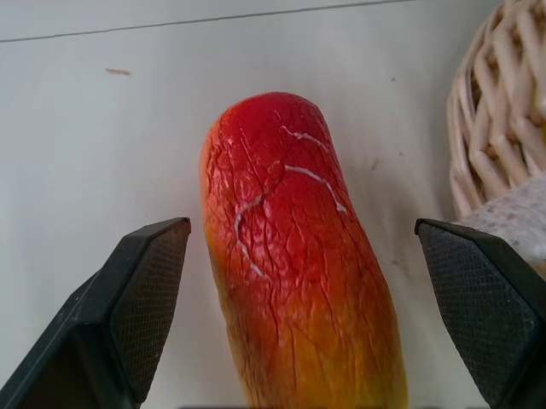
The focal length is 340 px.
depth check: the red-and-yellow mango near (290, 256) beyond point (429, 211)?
no
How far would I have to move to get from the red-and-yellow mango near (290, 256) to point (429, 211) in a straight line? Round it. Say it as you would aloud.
three inches
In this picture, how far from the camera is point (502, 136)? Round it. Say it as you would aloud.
four inches
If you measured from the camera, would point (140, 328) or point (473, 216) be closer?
point (140, 328)
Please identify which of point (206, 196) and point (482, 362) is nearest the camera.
point (482, 362)
